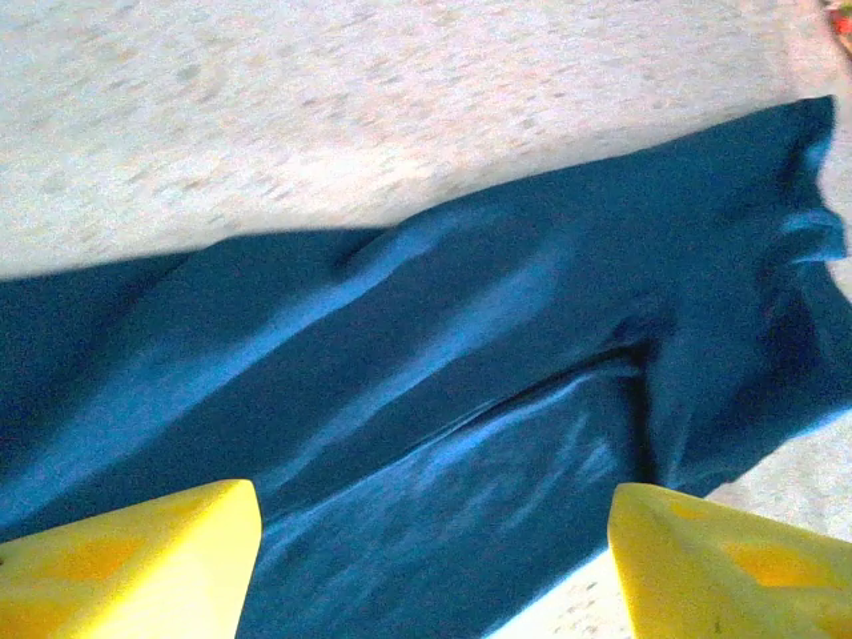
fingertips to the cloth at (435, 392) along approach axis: 11 centimetres
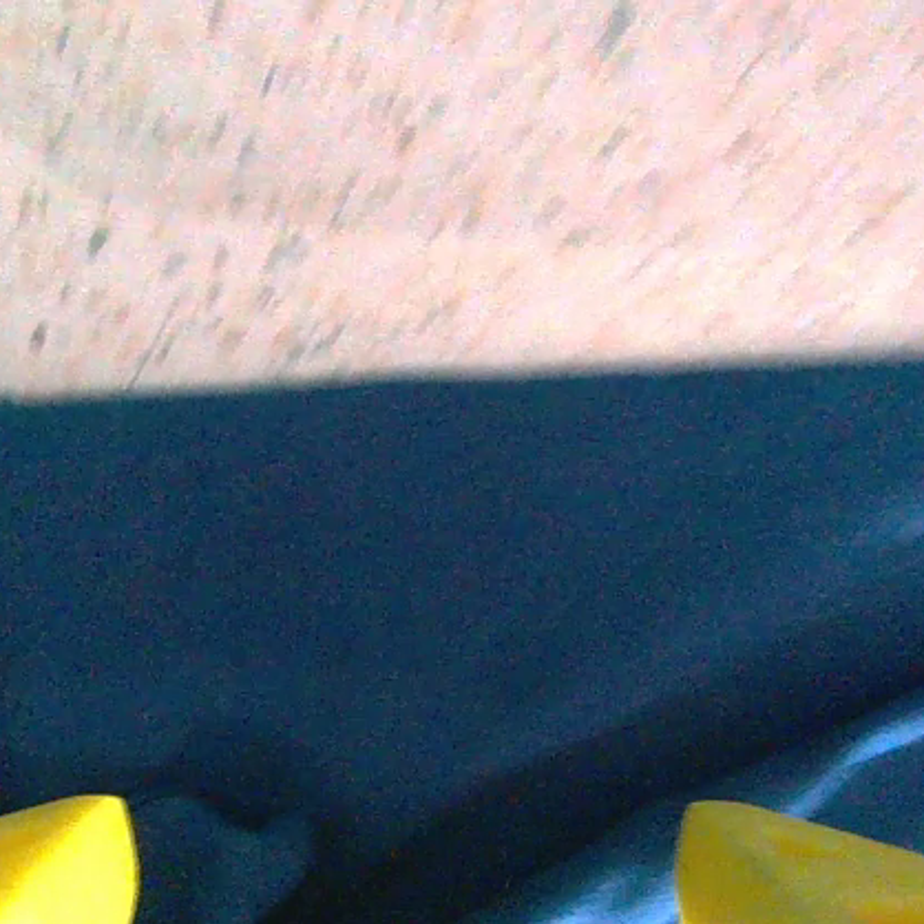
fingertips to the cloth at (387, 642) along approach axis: 5 centimetres
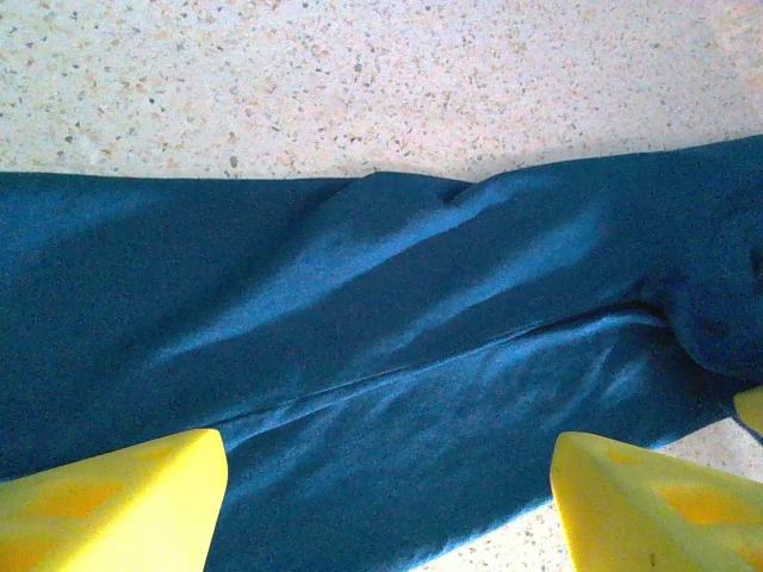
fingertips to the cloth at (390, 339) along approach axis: 13 centimetres
